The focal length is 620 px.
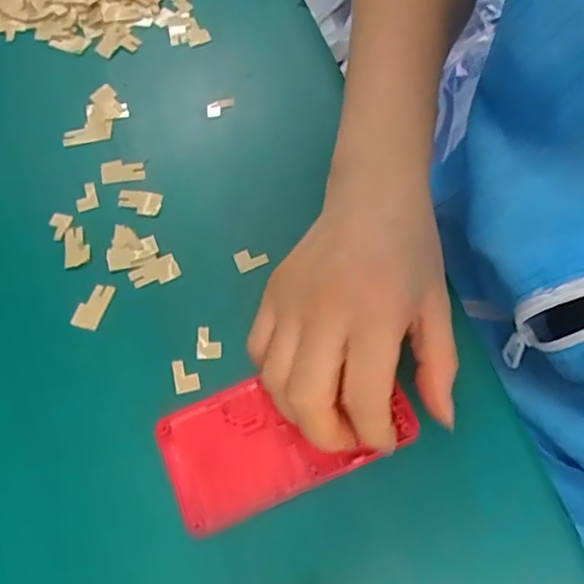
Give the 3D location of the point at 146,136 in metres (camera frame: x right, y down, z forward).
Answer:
(-0.093, -0.099, 0.395)

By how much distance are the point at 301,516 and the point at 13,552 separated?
0.143m

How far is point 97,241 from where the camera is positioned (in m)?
0.368

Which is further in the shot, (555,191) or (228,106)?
(228,106)

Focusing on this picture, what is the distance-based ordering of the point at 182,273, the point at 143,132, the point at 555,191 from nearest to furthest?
the point at 555,191 < the point at 182,273 < the point at 143,132

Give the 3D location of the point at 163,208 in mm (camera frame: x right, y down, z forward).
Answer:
(-79, -51, 378)

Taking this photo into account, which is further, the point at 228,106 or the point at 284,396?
the point at 228,106

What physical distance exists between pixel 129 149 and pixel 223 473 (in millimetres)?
213

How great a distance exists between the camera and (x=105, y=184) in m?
0.385

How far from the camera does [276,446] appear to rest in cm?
30.7

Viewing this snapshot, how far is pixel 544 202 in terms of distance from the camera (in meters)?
0.297

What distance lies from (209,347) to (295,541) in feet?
0.360

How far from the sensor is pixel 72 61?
0.435m

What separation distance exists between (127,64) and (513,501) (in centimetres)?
36.8

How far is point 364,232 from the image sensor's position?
0.895ft

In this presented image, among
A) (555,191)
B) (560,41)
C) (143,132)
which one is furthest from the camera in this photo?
(143,132)

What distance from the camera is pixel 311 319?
0.259 meters

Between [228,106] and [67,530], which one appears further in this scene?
[228,106]

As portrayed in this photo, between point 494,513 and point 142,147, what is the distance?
29.8cm

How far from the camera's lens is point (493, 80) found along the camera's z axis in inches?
11.67

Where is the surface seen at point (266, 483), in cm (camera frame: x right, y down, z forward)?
(-1.2, 9.3, 30.0)

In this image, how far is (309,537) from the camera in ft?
1.030

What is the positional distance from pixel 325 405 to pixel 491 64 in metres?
0.178
